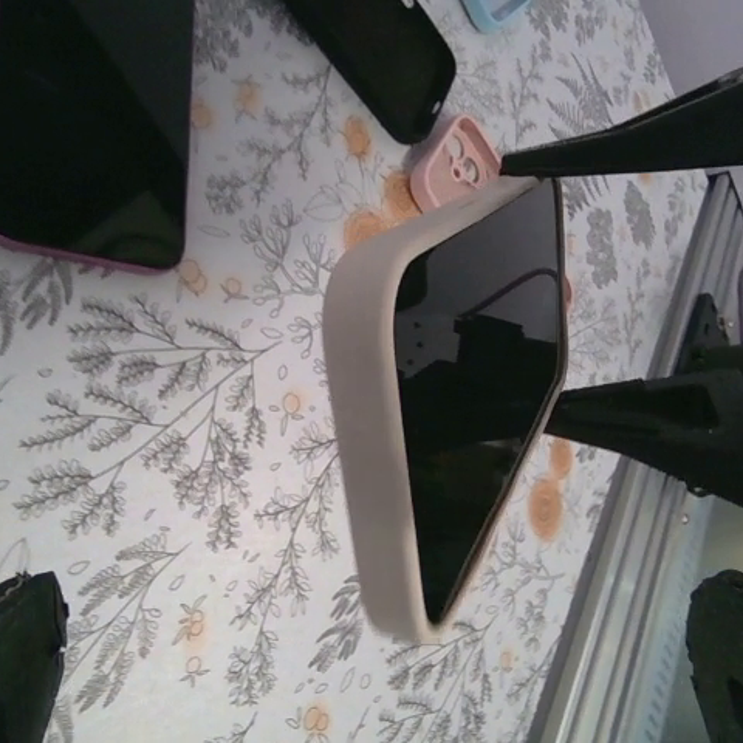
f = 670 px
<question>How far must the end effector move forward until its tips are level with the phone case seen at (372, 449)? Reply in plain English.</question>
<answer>18 mm.</answer>
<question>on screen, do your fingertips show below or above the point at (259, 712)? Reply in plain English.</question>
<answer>In the picture, the fingertips are above the point at (259, 712).</answer>
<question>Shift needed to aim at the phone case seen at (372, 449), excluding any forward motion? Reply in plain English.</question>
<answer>0 mm left and 16 mm up, then it's aligned.</answer>
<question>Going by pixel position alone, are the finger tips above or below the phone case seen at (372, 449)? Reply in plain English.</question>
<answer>The finger tips appear below the phone case seen at (372, 449) in the frame.</answer>
